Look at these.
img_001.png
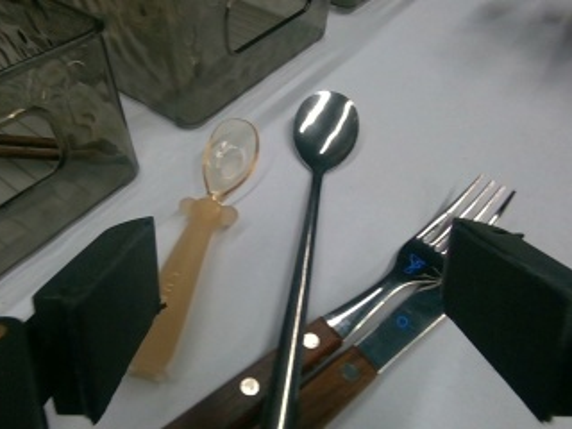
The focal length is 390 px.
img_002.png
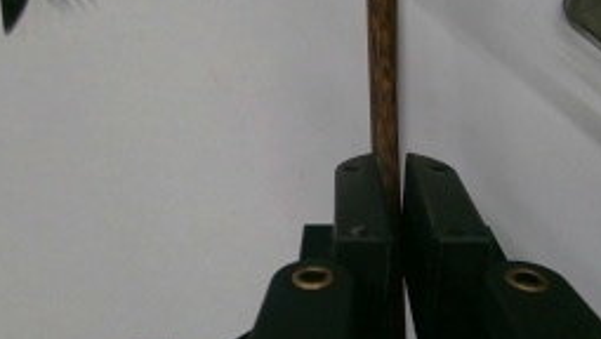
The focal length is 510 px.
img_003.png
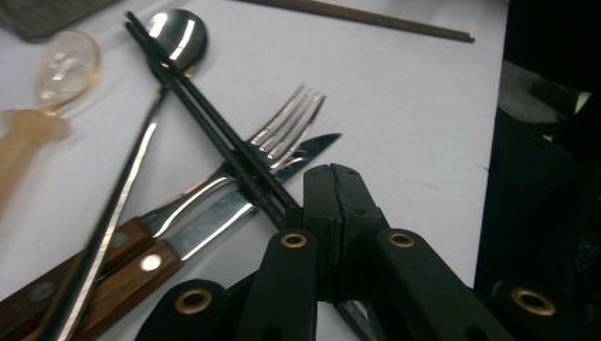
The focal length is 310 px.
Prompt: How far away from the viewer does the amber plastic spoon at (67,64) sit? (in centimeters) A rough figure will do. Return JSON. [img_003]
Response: {"value_cm": 17}

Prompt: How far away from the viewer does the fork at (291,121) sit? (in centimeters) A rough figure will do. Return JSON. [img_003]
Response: {"value_cm": 18}

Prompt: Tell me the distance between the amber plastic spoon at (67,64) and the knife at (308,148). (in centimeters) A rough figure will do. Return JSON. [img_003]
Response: {"value_cm": 14}

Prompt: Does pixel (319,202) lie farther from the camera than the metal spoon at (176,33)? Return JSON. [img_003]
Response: {"value": false}

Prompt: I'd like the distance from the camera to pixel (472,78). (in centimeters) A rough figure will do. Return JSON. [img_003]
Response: {"value_cm": 24}

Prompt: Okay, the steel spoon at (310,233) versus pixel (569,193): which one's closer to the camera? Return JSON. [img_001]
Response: {"value": "steel spoon at (310,233)"}

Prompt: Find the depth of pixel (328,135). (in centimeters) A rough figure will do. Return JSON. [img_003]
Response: {"value_cm": 18}

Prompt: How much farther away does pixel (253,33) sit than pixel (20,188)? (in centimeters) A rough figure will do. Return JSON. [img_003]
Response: {"value_cm": 9}

